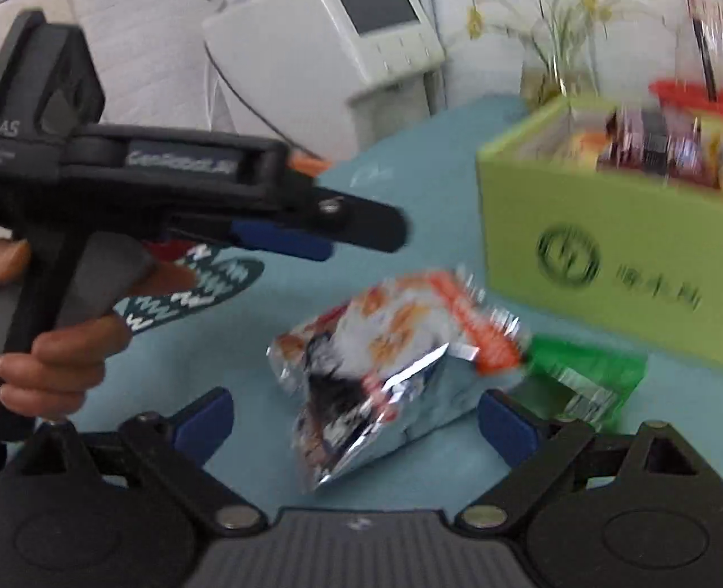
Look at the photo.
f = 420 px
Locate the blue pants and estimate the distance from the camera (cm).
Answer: No blue pants in view, so I can't say.
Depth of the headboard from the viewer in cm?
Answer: I don't see a headboard.
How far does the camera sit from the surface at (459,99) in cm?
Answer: That's 74.2 centimeters.
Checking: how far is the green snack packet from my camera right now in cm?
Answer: 13.7 centimeters.
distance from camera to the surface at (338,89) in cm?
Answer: Its depth is about 62.4 centimeters.
